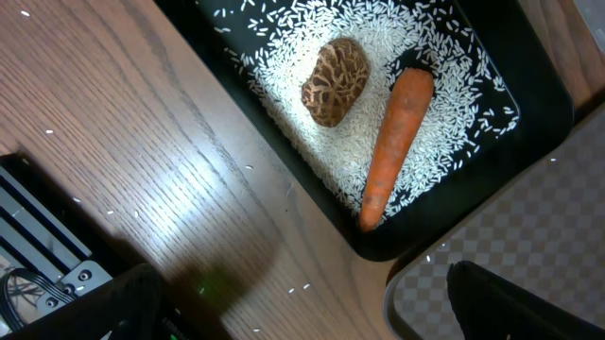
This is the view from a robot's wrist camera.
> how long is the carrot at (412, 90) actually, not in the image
13.5 cm
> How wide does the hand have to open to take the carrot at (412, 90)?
2.5 cm
